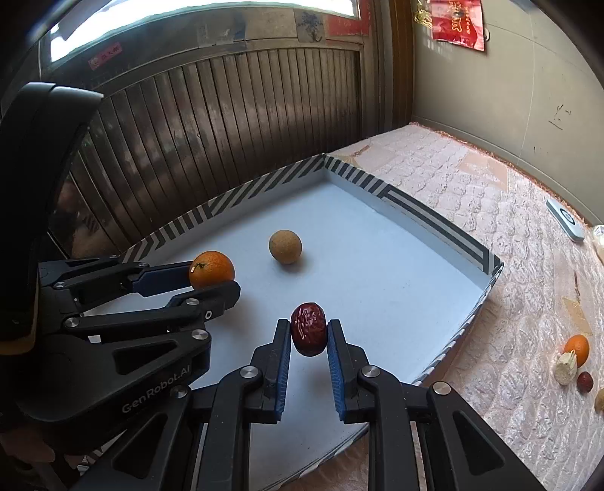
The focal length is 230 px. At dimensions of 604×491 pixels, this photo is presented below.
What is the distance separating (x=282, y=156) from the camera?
1.409ft

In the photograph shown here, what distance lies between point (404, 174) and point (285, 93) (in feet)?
0.881

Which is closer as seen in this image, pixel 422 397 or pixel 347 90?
pixel 422 397

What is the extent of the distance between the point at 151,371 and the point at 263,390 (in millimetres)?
38

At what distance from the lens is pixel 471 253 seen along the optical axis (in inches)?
6.02

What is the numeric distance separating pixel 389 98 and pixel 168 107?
0.584 metres

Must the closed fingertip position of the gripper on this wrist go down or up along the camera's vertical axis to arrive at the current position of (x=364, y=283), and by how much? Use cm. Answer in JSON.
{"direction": "up", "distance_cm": 2.5}

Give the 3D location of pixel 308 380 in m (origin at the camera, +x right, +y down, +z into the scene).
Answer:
(0.003, 0.069, 0.132)

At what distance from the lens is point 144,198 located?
0.277 metres

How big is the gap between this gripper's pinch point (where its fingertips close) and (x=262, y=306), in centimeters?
5.2

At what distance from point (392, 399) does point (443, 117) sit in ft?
2.577

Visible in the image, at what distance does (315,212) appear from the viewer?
0.774 feet

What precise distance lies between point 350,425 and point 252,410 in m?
0.080

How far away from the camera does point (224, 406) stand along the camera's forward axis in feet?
0.190

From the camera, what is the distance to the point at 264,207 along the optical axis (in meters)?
0.248

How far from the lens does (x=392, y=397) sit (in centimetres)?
6.2

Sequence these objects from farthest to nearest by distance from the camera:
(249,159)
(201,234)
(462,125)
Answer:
1. (462,125)
2. (249,159)
3. (201,234)

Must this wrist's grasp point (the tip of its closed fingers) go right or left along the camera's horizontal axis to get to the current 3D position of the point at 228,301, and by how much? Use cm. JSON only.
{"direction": "left", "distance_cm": 4.9}

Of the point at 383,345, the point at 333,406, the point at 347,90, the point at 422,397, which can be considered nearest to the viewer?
the point at 422,397

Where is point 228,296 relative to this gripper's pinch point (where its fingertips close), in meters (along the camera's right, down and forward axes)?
(-0.048, -0.019, 0.013)

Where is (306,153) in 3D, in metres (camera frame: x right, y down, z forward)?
(0.006, -0.253, 0.471)

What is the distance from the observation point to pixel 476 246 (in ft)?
0.476

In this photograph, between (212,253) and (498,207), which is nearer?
(212,253)

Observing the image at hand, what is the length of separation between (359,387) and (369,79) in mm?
664

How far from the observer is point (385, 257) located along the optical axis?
7.43 inches

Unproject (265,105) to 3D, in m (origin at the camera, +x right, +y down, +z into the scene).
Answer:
(-0.067, -0.289, 0.335)

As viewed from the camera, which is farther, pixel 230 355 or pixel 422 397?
pixel 230 355
